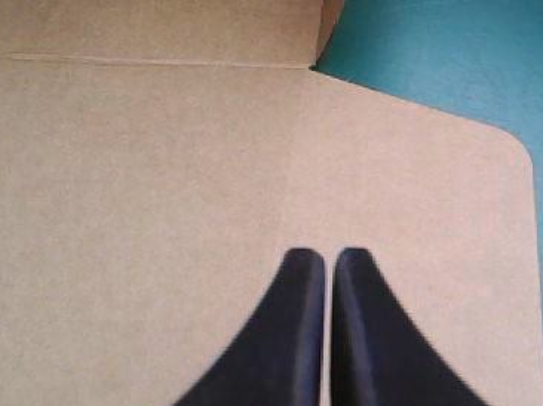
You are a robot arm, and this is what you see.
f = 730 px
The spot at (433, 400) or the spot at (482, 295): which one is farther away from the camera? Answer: The spot at (482, 295).
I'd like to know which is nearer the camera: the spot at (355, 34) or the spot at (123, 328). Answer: The spot at (123, 328).
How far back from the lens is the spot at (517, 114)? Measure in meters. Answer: 0.307 metres.
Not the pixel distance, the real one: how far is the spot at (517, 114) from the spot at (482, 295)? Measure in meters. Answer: 0.085 metres.
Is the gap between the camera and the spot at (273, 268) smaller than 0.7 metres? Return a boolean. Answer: True
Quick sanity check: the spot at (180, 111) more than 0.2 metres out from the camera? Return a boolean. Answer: True
